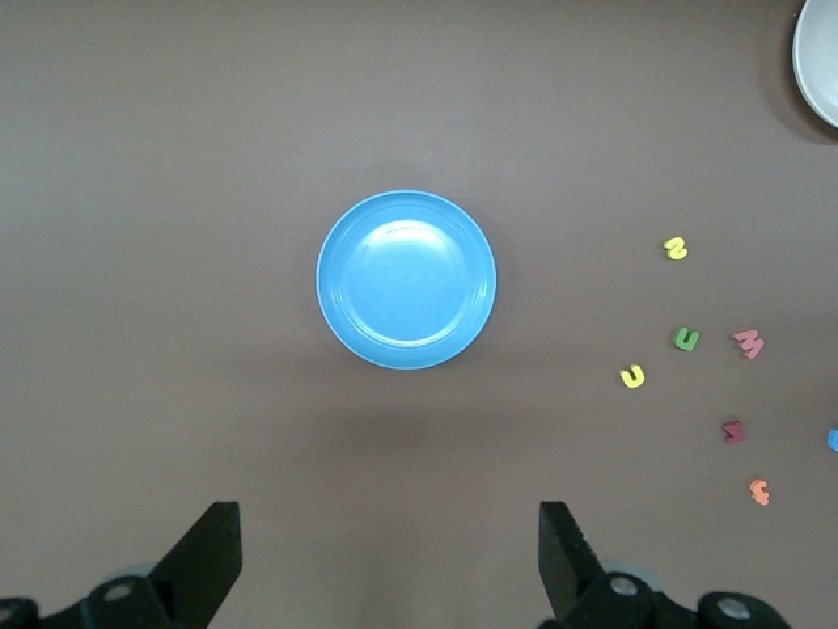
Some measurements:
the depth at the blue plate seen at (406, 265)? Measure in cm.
57.4 cm
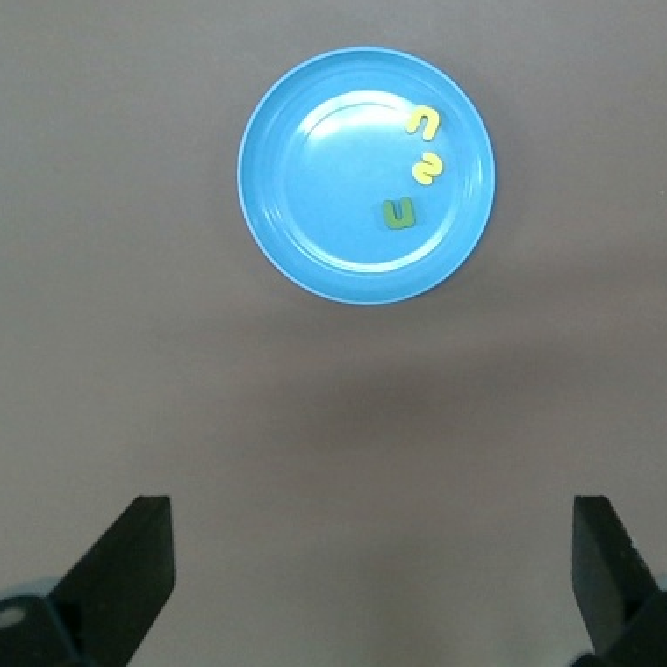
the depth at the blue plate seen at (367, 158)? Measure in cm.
53.9 cm
